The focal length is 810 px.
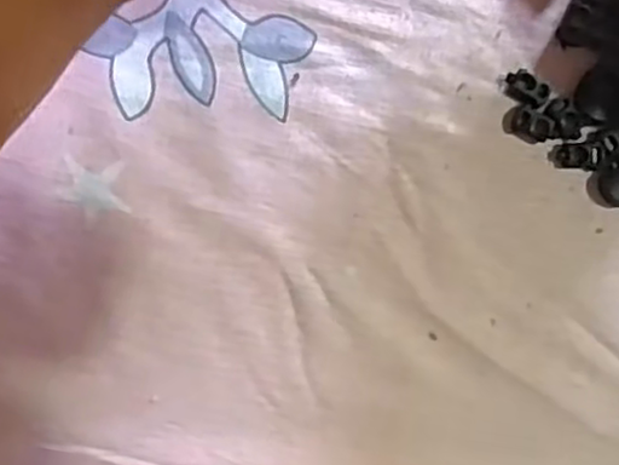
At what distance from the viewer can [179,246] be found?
11.08 inches

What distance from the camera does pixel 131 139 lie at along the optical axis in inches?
11.03

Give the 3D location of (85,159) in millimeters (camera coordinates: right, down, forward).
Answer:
(-74, -25, 281)

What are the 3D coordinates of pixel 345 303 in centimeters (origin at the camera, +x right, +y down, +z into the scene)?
(1.3, 2.4, 28.0)

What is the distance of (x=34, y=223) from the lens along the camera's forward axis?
11.11 inches

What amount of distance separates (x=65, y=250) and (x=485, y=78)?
0.507ft

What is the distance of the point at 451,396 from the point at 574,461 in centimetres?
5.0

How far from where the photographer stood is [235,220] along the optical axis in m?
0.281

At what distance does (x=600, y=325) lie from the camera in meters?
0.281

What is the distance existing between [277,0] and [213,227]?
0.081 m

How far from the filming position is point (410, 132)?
0.280 meters

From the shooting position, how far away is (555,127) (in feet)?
0.907

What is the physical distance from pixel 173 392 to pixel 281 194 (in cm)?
7.6

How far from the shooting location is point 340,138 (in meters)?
0.280

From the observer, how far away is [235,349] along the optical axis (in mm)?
282

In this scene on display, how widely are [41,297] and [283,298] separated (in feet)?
0.261

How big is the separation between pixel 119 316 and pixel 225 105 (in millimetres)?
79

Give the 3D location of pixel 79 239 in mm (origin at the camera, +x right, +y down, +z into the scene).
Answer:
(-76, 2, 282)
